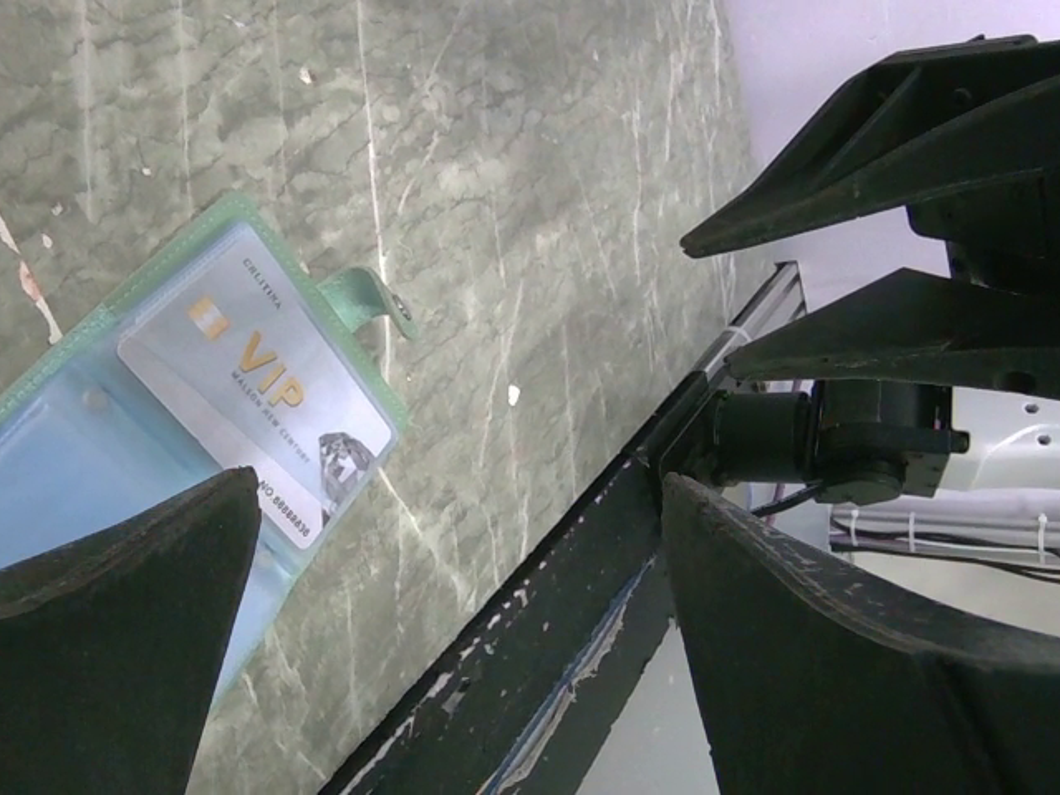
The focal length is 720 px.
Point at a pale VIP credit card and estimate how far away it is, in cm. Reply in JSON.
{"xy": [227, 351], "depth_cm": 21.0}
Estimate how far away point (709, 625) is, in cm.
11.5
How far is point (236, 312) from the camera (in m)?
0.213
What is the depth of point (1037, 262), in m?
0.203
